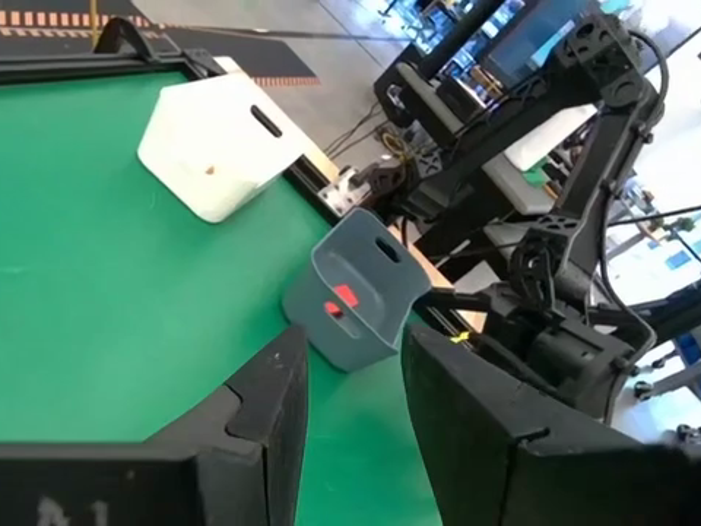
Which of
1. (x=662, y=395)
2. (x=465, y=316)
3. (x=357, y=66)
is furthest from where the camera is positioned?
(x=357, y=66)

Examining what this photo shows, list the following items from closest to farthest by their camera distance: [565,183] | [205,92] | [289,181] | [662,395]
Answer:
1. [565,183]
2. [205,92]
3. [289,181]
4. [662,395]

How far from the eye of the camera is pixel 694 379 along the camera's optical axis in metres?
3.751

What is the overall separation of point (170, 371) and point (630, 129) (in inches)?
19.00

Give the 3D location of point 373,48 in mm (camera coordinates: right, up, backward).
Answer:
(241, 2374, -5299)

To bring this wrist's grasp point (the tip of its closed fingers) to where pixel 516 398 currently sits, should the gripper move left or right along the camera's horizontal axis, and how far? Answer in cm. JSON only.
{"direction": "right", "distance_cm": 2.4}

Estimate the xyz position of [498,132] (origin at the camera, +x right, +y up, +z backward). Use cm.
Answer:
(18.0, 16.0, -59.9)

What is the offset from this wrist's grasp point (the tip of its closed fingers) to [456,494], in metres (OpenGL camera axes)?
(0.017, -0.018, 0.032)

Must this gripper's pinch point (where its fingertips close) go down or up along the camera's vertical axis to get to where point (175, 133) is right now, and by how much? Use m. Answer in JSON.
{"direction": "up", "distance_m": 0.156}

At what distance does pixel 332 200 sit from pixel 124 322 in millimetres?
414

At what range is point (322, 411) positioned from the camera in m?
0.476

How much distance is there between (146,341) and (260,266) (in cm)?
18.8

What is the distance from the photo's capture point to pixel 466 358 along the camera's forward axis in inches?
3.41

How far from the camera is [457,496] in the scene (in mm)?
78

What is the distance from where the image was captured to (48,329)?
0.331m

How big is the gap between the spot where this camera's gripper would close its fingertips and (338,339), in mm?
396

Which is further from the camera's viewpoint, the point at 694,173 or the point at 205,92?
the point at 694,173

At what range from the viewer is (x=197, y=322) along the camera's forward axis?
0.434 meters

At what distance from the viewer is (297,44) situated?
4030mm

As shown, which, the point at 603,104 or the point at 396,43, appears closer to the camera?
the point at 603,104

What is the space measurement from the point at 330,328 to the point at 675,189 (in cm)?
513.0

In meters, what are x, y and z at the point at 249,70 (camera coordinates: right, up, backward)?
(-0.679, 1.279, -3.109)

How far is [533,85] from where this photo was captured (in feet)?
1.833

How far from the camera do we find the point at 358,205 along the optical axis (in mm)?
715

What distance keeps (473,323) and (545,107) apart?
0.395 metres

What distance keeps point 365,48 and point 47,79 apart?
527.7 centimetres

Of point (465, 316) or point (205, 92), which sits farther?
point (465, 316)
